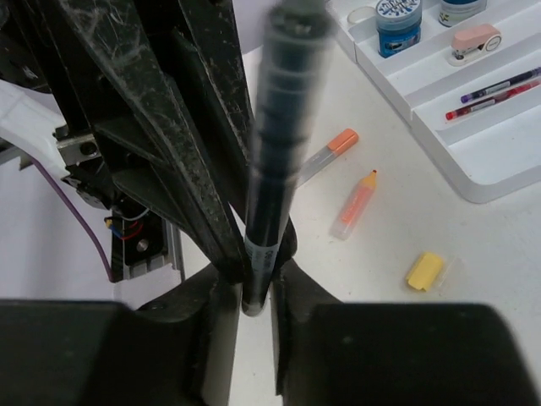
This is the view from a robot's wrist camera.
Please give distance of point (x=203, y=48) from point (x=41, y=255).
A: 0.292m
B: 0.631m
B
Work out how far point (x=418, y=269) is from the camera's viewpoint.
A: 0.167m
B: 0.080m
C: 0.349m
D: 0.730m
C
Which is closer: point (x=41, y=255), point (x=196, y=263)?
A: point (x=41, y=255)
B: point (x=196, y=263)
B
